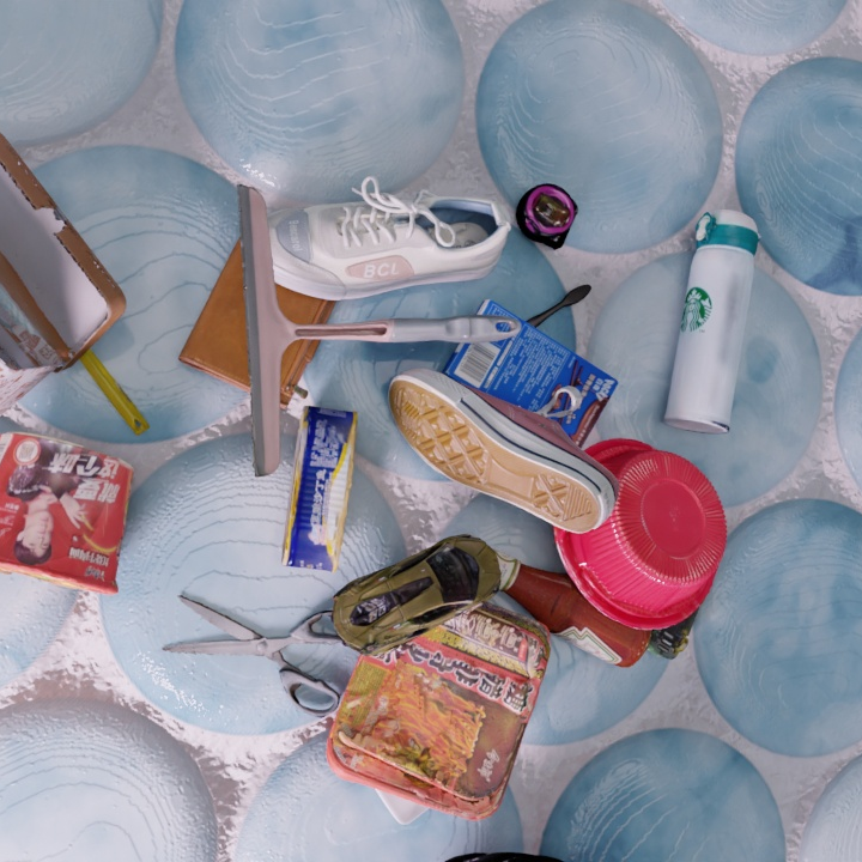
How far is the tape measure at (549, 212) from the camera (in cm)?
108.9
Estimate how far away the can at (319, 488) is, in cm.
99.0
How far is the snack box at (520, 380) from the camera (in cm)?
107.3
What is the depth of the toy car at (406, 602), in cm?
96.3
